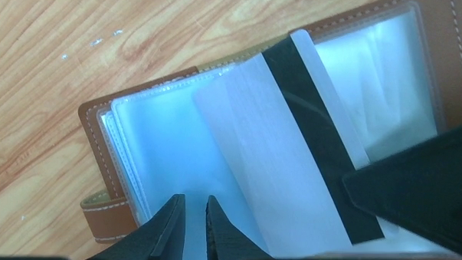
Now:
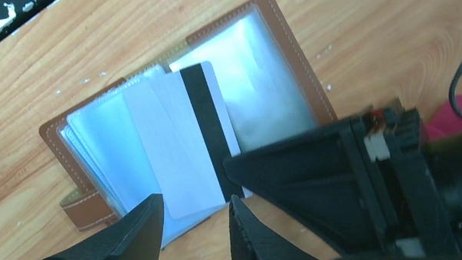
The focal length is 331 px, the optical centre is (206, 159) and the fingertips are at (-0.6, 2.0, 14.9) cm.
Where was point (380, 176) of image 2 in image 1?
out of view
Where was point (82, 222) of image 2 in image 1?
[101, 233]
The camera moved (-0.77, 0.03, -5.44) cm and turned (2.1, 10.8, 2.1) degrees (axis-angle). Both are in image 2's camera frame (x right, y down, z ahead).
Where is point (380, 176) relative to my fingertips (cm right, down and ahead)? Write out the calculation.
Match in image 1: out of view, so can't triangulate
Estimated depth ≈ 13.5 cm
Right of the camera = (x - centre x) * depth / focal length = (380 - 206) * 13.5 / 331 = 7.1 cm
Down from the camera = (y - centre y) * depth / focal length = (176 - 159) * 13.5 / 331 = 0.7 cm
Offset = (right, down, depth) - fingertips = (7.1, 0.7, 13.5) - (-0.6, 2.0, 14.9) = (7.7, -1.3, -1.4) cm
Between the fingers? no
